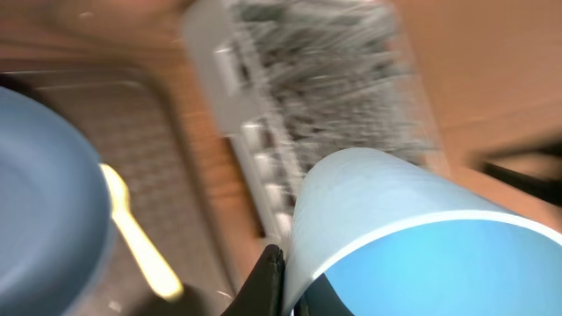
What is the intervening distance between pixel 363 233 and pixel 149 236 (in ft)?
0.961

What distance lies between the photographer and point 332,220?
0.080 m

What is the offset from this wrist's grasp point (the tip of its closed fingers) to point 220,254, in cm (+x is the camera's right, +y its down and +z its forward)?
(-7.6, 8.7, 26.0)

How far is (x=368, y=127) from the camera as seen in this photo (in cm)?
64.2

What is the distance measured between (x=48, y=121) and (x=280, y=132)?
0.210 metres

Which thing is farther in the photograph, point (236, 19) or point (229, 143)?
point (229, 143)

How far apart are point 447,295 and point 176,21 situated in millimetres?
406

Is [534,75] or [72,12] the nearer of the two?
[72,12]

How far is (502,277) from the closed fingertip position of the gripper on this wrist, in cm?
8.2

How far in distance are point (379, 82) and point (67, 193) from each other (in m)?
0.667

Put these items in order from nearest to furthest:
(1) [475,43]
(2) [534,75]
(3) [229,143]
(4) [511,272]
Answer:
(4) [511,272]
(3) [229,143]
(2) [534,75]
(1) [475,43]

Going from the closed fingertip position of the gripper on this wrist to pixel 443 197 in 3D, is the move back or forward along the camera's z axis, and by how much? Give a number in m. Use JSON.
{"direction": "back", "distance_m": 0.024}

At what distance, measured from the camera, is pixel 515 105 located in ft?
2.187

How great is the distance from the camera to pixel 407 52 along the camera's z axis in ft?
2.597

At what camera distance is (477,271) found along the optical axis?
111 mm

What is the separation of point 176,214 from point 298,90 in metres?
0.295

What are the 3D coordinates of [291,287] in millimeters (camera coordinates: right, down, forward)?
(2, 31, 67)

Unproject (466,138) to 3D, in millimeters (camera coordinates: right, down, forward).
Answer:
(490, -54, 754)

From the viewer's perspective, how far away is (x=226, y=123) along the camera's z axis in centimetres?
36.5

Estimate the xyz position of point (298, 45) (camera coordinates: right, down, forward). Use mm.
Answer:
(27, -205, 516)

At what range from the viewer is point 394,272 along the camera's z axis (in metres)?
0.127

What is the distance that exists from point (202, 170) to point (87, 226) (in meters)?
0.142

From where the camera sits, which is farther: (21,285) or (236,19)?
(236,19)

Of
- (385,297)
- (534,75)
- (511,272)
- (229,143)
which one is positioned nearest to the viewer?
(511,272)

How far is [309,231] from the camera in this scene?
84 millimetres

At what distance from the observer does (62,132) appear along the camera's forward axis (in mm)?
229

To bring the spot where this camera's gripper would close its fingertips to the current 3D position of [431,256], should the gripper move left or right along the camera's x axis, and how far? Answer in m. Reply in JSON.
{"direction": "right", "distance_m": 0.066}
